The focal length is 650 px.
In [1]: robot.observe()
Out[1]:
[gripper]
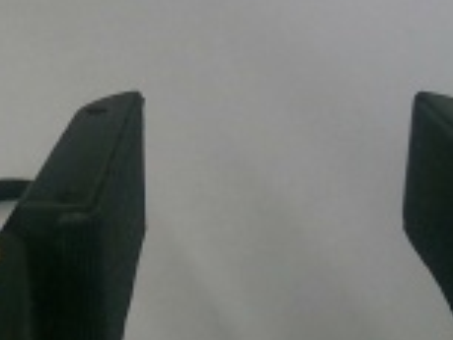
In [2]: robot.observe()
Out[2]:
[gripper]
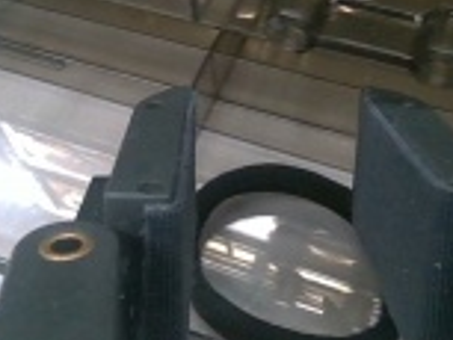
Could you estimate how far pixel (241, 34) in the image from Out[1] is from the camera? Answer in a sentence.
Measured from the camera, pixel (241, 34) in the image from Out[1] is 8.6 inches away.
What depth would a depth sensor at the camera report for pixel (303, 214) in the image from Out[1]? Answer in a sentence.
The camera sees pixel (303, 214) in the image from Out[1] at a depth of 7.3 inches.
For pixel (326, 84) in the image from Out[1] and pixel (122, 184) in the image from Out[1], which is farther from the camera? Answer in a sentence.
Of pixel (326, 84) in the image from Out[1] and pixel (122, 184) in the image from Out[1], the camera is farther from pixel (326, 84) in the image from Out[1].
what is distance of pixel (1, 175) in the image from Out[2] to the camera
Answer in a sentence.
Seen from the camera, pixel (1, 175) in the image from Out[2] lies at a depth of 6.1 inches.
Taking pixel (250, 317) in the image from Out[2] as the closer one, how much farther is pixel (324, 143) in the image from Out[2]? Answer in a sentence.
The difference in camera distance, pixel (324, 143) in the image from Out[2] minus pixel (250, 317) in the image from Out[2], is 1.0 inches.
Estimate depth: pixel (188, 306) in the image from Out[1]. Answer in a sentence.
The depth at pixel (188, 306) in the image from Out[1] is 6.9 inches.
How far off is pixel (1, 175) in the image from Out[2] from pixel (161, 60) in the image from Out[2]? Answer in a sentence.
Measured in 3D, the distance from pixel (161, 60) in the image from Out[2] to pixel (1, 175) in the image from Out[2] is 2.0 inches.
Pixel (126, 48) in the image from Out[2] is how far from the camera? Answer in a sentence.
Pixel (126, 48) in the image from Out[2] is at a depth of 6.7 inches.
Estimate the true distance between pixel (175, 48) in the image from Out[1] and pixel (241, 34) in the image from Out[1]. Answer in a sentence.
The distance of pixel (175, 48) in the image from Out[1] from pixel (241, 34) in the image from Out[1] is about 0.9 inches.
